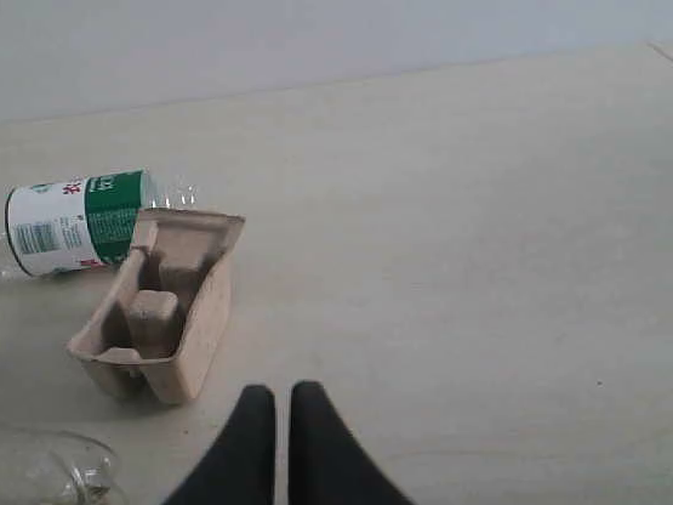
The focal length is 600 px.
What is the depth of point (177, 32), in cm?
61.3
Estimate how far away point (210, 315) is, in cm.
34.4
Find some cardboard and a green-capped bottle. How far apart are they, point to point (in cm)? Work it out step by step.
Cardboard: at (209, 318), depth: about 34.2 cm
Green-capped bottle: at (67, 225), depth: about 40.1 cm
Gap across the image: about 11.7 cm
Depth gap = 40.1 - 34.2 = 5.9 cm
Straight-line distance = sqrt(gap across the image^2 + depth gap^2) = sqrt(11.7^2 + 5.9^2) = 13.1 cm
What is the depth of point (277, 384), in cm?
33.7
